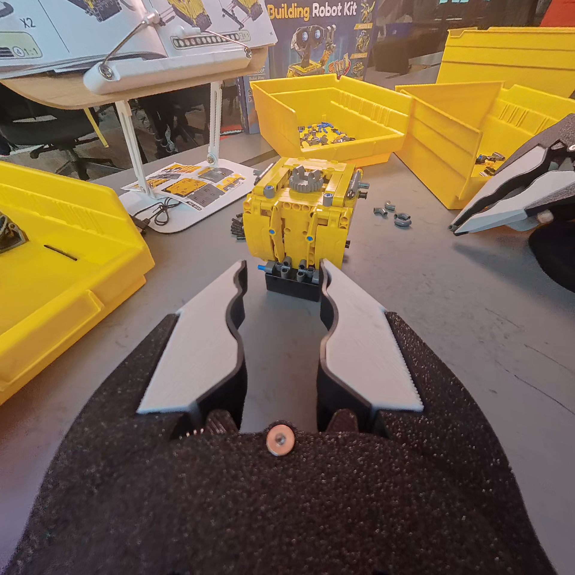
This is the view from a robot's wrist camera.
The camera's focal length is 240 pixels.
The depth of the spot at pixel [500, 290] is 0.252 m.
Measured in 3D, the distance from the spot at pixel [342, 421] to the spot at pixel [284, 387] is 0.141 m.
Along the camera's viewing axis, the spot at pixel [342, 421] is 0.059 m out.
